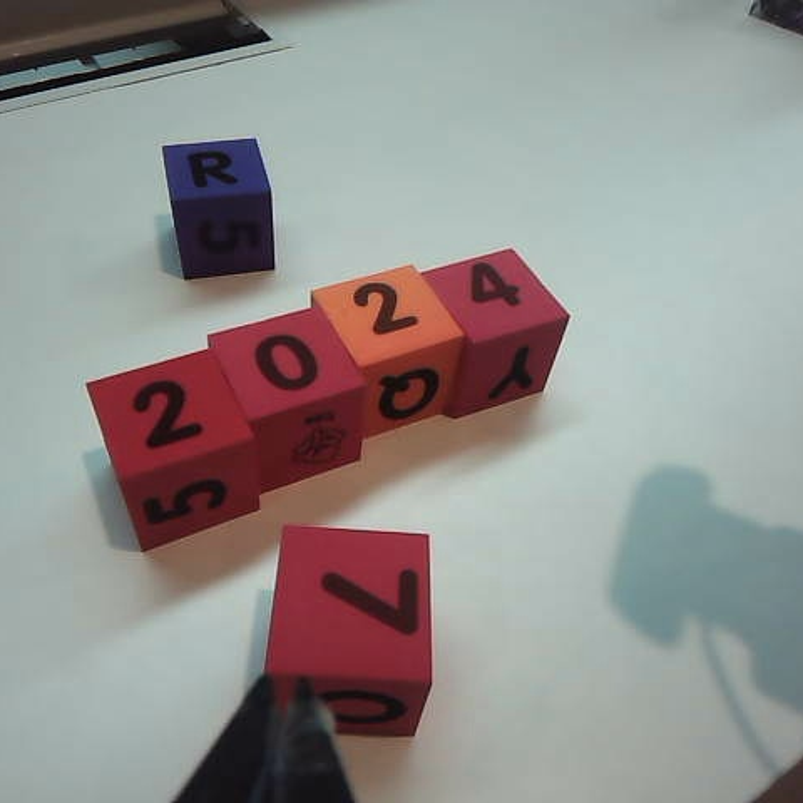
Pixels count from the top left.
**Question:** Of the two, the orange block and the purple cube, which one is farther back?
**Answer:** The purple cube

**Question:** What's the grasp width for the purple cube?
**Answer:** About 50 mm

